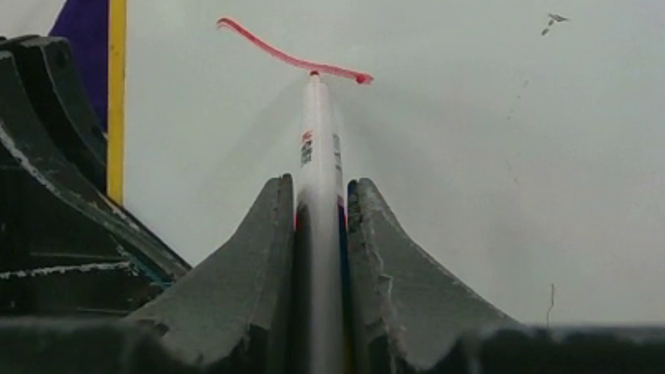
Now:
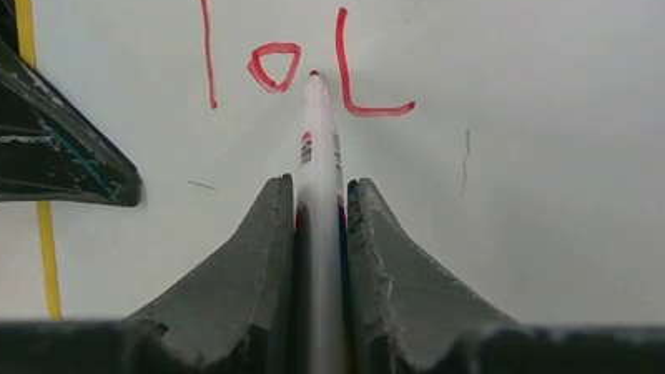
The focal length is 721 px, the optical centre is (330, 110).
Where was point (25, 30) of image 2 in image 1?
[115, 171]
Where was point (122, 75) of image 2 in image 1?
[208, 211]
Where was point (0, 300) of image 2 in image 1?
out of view
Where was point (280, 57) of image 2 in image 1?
hidden
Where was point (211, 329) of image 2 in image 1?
on the gripper
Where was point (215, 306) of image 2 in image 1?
on the gripper
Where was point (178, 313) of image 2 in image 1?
on the gripper
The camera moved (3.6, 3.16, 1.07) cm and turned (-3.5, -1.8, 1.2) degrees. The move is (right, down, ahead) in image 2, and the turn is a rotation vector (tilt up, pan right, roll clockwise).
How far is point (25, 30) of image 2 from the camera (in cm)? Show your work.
Same point in image 1: (115, 171)
Lens distortion: small
With the camera's turn undone = (115, 171) rotated by (3.5, 1.8, -1.2) degrees = (141, 131)
Disparity in x = 141 - 25 = 116 px
Pixels from centre = 141 - 330 = -189 px
Depth = (focal length * move right - pixels from centre * move ahead) / disparity = (721 * 3.6 - (-189) * 1.07) / 116 = (2595.6 - (-202.23)) / 116 = 2797.83 / 116 = 24.1 cm
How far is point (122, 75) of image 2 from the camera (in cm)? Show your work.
Same point in image 1: (208, 211)
Lens distortion: small
With the camera's turn undone = (208, 211) rotated by (3.5, 1.8, -1.2) degrees = (234, 168)
Disparity in x = 234 - 122 = 112 px
Pixels from centre = 234 - 330 = -96 px
Depth = (focal length * move right - pixels from centre * move ahead) / disparity = (721 * 3.6 - (-96) * 1.07) / 112 = (2595.6 - (-102.72)) / 112 = 2698.32 / 112 = 24.1 cm
